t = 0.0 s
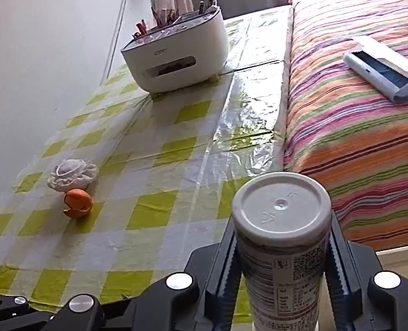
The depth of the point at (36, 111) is 94.8 cm.
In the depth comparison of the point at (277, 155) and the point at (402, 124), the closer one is the point at (402, 124).
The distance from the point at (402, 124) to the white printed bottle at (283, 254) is 30.1 cm.
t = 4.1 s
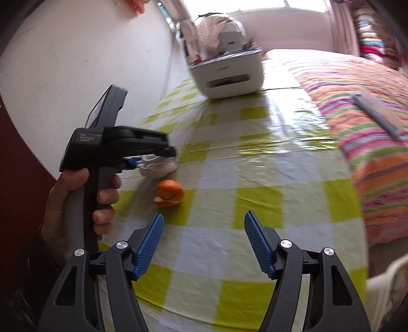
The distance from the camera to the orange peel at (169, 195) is 19.4 cm.
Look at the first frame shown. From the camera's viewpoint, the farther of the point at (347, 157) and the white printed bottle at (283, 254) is the point at (347, 157).
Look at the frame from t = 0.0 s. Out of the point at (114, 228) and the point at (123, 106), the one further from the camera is the point at (123, 106).
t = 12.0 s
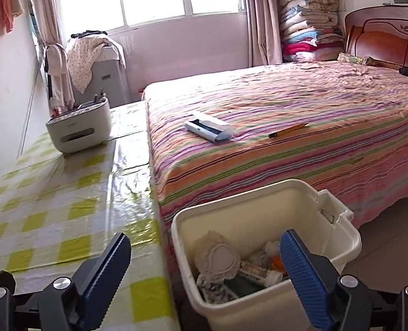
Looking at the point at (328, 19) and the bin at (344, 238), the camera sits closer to the bin at (344, 238).
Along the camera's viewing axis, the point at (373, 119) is 58.7 cm out.
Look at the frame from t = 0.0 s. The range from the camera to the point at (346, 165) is 32.5 cm.
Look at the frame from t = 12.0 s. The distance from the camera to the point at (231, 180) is 49.3 cm.
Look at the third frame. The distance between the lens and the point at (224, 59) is 283.2 cm.
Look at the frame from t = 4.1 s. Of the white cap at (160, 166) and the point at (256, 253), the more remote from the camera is the white cap at (160, 166).
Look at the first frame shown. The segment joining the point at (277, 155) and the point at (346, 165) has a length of 8.2 cm.
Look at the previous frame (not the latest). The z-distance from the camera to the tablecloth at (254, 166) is 20.8 cm.
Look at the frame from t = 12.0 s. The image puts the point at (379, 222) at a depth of 76.8 cm.
